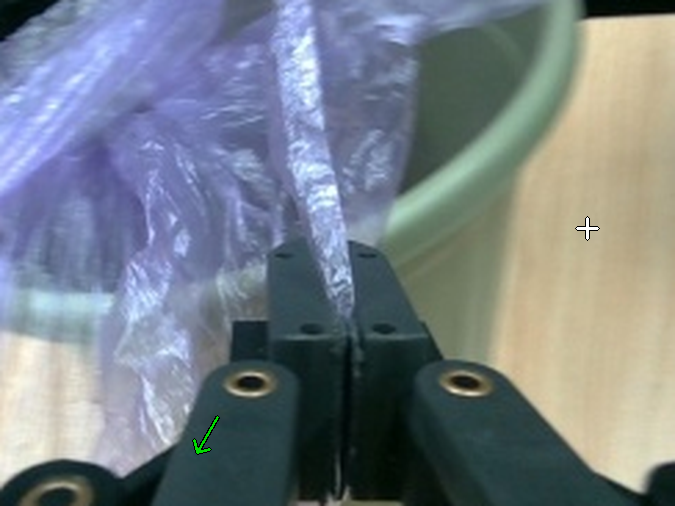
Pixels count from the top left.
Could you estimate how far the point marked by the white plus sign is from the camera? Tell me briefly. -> Looks like 377 millimetres.
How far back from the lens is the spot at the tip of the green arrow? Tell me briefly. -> Estimated at 61 millimetres.
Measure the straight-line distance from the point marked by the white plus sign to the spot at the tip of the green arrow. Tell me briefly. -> Around 358 millimetres, point to point.
